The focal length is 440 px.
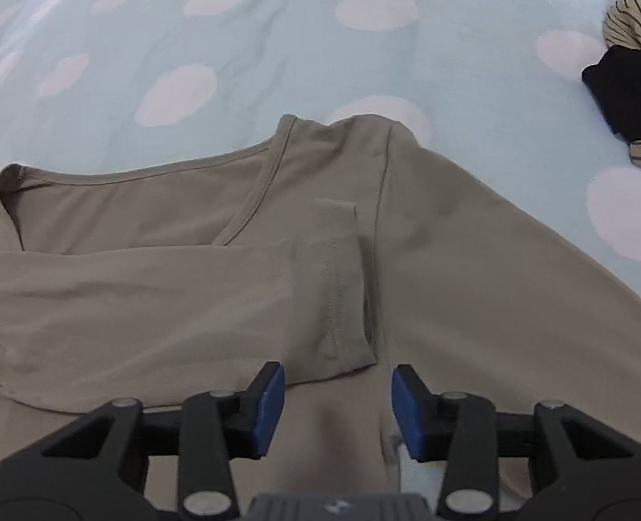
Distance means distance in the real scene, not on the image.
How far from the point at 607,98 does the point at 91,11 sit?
0.57 metres

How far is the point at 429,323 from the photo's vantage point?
222 millimetres

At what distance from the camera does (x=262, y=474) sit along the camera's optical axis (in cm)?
20.2

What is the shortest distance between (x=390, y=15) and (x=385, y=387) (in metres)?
0.30

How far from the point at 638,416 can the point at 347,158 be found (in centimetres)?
22.5

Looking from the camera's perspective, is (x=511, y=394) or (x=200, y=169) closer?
(x=511, y=394)

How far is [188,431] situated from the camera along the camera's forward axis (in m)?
0.08

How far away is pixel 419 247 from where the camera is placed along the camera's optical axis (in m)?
0.24

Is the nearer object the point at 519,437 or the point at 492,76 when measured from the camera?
the point at 519,437

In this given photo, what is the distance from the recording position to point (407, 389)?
110mm

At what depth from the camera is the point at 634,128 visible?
0.798 feet

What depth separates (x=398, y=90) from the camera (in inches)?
11.80

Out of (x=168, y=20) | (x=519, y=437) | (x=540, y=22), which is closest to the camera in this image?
(x=519, y=437)

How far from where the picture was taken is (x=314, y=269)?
23.1 cm

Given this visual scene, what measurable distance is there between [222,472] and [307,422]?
0.15 metres

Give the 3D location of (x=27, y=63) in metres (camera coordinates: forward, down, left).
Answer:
(0.432, -0.246, 0.368)

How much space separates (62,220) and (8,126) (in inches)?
7.84

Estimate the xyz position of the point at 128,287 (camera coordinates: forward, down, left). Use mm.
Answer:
(257, 16, 118)

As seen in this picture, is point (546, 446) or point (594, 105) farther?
point (594, 105)

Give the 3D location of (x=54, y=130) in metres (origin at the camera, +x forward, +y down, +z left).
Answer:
(0.353, -0.121, 0.249)

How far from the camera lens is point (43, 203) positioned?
1.007 feet

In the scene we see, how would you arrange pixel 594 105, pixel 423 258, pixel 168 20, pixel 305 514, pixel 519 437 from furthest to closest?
pixel 168 20, pixel 594 105, pixel 423 258, pixel 519 437, pixel 305 514

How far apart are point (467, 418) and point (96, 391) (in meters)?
0.22
